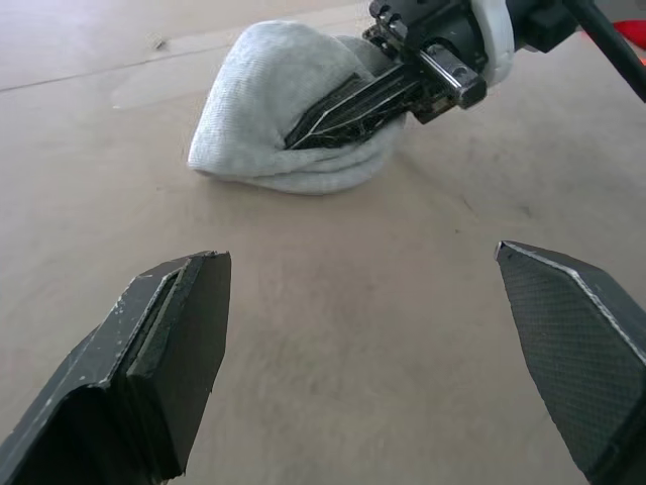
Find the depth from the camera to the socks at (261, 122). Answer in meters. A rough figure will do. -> 0.19 m.
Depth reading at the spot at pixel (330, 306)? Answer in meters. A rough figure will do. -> 0.17 m.
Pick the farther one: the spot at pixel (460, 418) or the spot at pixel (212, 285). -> The spot at pixel (460, 418).
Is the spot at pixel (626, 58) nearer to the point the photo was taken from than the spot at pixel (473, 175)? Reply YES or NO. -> YES.
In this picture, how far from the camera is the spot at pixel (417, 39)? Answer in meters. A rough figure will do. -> 0.18 m.
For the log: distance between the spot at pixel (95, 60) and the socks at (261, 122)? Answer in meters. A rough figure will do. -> 0.14 m.
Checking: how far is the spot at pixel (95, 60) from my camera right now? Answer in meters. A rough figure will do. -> 0.25 m.
